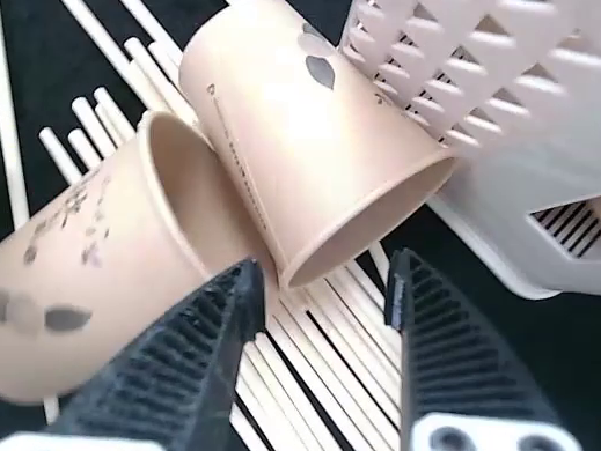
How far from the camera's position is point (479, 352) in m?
0.10

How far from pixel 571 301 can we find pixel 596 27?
5.68 inches

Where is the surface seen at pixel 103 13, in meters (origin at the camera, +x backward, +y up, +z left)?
(-0.217, 0.087, 0.080)

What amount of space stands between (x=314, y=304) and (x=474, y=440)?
0.13 metres

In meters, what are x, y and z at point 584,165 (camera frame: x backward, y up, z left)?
(-0.125, 0.015, -0.069)

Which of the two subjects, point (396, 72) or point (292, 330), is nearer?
point (396, 72)

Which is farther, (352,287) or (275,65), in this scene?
(352,287)

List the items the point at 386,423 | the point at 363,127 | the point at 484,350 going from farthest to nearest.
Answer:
the point at 386,423 → the point at 363,127 → the point at 484,350

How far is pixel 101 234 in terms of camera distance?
0.14 metres

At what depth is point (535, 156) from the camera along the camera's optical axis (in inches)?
5.38

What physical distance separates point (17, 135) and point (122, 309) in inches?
4.17

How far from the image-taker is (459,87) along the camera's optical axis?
139 mm

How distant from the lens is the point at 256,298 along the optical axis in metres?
0.13

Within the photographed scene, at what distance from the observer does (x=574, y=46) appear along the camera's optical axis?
0.331 feet

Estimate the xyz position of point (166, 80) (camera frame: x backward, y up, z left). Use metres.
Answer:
(-0.213, 0.059, 0.054)

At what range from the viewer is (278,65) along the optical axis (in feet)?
0.52

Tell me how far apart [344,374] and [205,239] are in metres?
0.07

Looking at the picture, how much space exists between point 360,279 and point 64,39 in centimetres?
15.4

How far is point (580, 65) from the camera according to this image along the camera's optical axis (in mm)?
103

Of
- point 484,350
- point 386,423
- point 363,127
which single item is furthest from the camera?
point 386,423

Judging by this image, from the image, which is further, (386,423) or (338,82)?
(386,423)

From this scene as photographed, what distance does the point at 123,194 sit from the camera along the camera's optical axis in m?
0.14

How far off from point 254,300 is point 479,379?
5.7 centimetres
